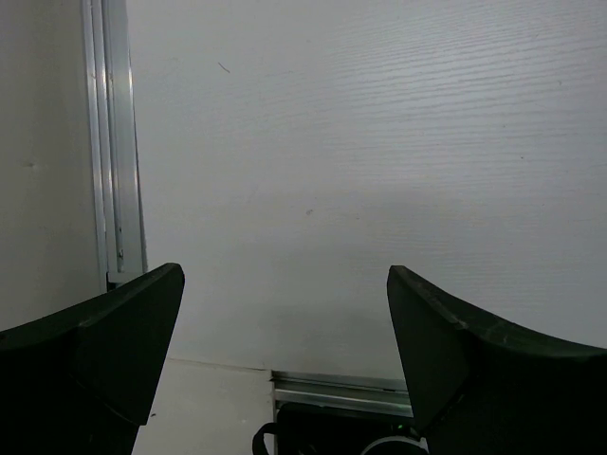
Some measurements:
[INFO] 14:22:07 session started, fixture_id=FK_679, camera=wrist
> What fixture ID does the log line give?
The log line gives the fixture ID as FK_679.
> Which would the camera see as farther away: the point at (527, 101) or the point at (26, 207)? Answer in JSON.
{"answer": "point at (26, 207)"}
> Depth estimate for the metal edge rail at (112, 142), please. I need it in m. Answer in JSON.
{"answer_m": 0.350}
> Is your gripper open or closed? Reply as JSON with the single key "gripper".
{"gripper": "open"}
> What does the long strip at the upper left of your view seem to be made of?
It seems to be made of silvery metal, perhaps aluminium.
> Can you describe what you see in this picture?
Two dark gripper fingers are spread apart over a pale, faintly grained surface, with metal rails at the left and bottom and some dark items partly visible at the lower edge.
